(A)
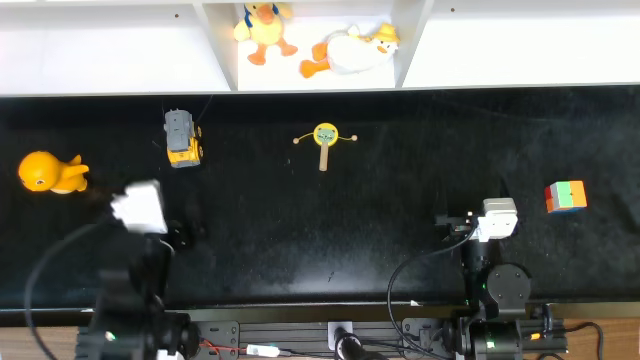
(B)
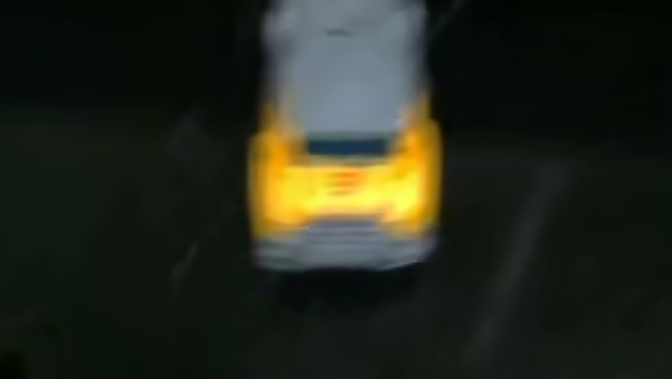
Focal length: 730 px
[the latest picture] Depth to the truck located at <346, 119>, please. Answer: 228mm
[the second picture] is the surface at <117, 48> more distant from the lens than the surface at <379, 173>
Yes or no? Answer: yes
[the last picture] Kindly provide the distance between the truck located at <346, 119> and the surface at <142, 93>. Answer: 129mm
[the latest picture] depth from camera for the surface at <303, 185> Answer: 236mm
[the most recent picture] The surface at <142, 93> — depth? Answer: 318mm
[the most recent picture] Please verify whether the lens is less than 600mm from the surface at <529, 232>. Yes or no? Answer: yes
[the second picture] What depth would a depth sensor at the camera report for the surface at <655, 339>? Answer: 265mm
